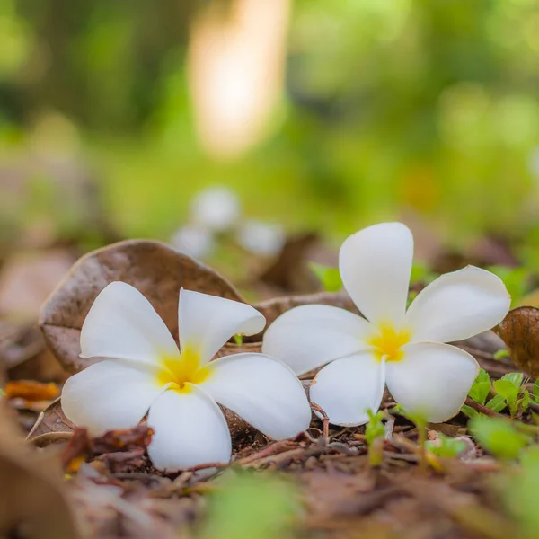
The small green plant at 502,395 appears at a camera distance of 12.2 inches.
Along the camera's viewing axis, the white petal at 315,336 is 12.4 inches out.
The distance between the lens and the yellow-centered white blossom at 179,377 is 12.2 inches.
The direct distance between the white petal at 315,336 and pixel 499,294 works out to 2.2 inches.
